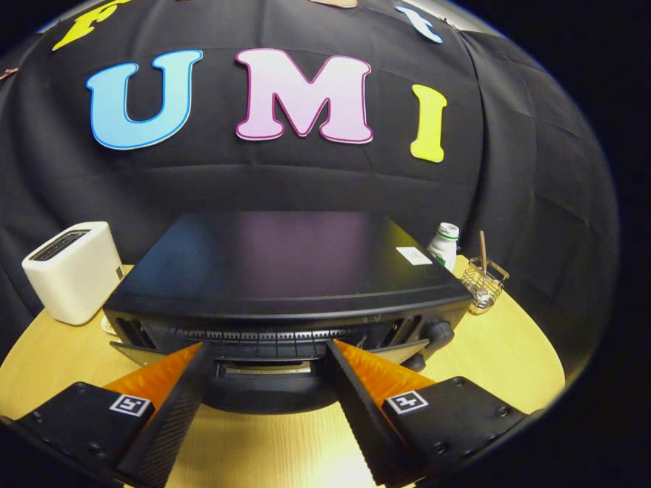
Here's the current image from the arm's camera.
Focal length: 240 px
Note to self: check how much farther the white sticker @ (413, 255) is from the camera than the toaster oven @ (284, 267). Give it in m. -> 0.052 m
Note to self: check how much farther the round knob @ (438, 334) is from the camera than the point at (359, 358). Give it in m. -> 0.072 m
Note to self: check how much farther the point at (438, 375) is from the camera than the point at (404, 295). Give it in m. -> 0.107 m
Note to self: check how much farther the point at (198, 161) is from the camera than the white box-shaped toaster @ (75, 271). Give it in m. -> 0.259 m
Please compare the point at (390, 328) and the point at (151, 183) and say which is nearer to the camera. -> The point at (390, 328)
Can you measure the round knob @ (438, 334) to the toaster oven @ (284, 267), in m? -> 0.159 m
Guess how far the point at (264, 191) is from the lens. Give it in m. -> 0.579 m
